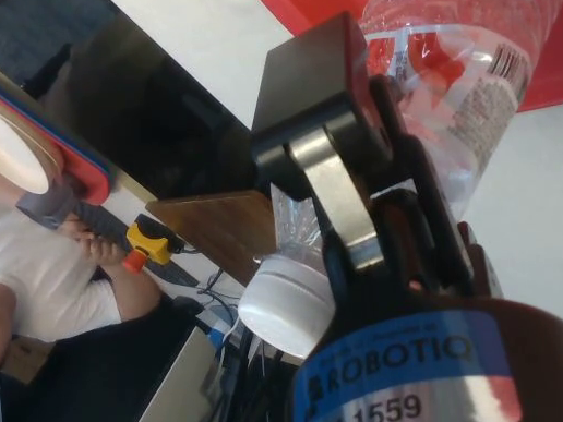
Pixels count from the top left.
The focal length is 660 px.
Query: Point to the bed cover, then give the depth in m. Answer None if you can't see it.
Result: None
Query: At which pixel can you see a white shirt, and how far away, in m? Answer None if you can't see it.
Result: x=24, y=274, 1.57 meters
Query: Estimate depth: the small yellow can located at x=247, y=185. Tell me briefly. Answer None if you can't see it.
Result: None
